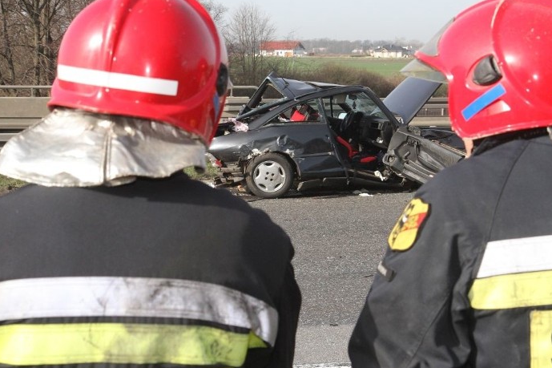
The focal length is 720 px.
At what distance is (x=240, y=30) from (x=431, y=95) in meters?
20.8

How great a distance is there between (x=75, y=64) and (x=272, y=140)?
299 inches

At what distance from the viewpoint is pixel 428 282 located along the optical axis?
1.64 meters

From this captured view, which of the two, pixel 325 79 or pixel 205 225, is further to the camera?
pixel 325 79

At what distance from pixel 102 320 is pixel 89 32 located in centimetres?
68

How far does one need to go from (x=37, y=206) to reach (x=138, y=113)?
0.98 feet

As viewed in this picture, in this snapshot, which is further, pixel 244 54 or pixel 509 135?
pixel 244 54

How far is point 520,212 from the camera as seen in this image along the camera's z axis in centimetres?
161

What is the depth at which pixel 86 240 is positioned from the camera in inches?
58.1

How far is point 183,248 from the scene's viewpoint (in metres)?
1.50

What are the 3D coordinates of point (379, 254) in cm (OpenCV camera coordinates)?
(95, 64, 655)

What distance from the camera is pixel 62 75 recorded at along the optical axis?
5.70 feet

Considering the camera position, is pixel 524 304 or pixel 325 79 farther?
pixel 325 79

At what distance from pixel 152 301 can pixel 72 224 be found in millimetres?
234

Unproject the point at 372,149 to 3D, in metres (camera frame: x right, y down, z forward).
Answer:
(1.36, -0.49, 10.11)

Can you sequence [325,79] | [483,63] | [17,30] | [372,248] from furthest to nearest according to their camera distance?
[325,79] > [17,30] > [372,248] > [483,63]

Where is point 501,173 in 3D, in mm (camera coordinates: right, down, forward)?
(528, -24, 1671)

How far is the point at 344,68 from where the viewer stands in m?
33.3

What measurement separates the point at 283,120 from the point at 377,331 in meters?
7.83

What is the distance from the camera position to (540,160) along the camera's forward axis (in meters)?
1.69

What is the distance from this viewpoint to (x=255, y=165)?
9309 millimetres

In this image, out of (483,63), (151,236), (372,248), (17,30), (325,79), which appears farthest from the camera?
(325,79)

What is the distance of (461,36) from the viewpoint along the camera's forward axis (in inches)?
77.3
